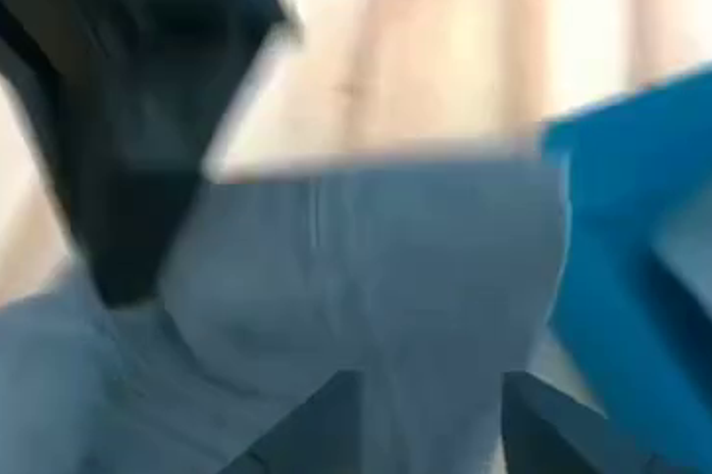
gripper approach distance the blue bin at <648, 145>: 0.19 meters
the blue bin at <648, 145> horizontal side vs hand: Right
